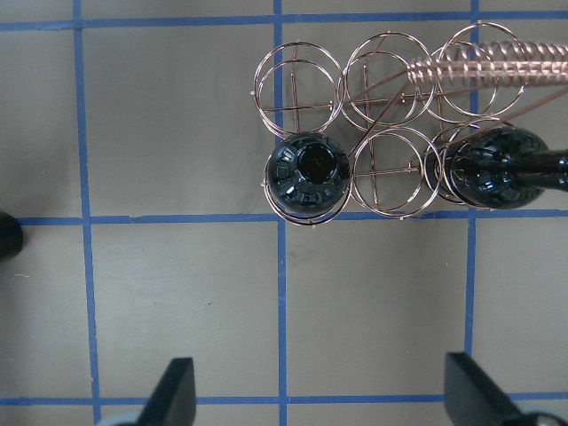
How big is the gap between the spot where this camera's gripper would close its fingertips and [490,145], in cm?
27.2

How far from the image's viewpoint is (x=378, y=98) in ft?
1.641

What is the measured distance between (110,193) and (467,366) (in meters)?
0.480

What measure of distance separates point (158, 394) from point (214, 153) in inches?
16.28

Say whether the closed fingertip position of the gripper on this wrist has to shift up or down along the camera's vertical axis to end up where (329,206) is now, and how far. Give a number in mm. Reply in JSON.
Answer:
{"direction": "up", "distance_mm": 64}

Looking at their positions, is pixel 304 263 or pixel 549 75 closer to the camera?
pixel 549 75

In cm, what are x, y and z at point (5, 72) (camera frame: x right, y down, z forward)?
(-34.9, -17.0, 50.1)

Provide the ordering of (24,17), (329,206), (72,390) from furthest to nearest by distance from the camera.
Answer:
(72,390) → (24,17) → (329,206)

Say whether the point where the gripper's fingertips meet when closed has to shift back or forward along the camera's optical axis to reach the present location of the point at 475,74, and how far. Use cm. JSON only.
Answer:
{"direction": "forward", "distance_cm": 2.5}

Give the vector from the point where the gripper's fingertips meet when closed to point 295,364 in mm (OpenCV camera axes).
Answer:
(-3, 140, 372)

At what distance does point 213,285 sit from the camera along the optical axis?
0.524 meters

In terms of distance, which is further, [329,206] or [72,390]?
[72,390]

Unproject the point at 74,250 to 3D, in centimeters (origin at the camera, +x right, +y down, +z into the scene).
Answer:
(-27.4, 5.1, 52.0)

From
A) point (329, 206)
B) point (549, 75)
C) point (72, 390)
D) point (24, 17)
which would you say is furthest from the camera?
point (72, 390)

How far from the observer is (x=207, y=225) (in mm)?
517

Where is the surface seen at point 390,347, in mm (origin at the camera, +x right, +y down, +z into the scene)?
(131, 177, 529)

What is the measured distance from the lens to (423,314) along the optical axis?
0.525 metres

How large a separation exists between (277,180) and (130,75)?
0.907 ft

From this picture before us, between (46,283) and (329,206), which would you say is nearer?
(329,206)

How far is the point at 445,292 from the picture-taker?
0.522 m

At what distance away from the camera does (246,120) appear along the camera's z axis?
1.657ft

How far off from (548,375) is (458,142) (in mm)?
358

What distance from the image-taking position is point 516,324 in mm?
525

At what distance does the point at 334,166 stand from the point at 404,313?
1.099ft

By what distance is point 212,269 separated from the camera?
0.522 m

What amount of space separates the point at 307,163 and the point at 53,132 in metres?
0.400

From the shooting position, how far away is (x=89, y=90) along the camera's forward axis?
50.2 centimetres
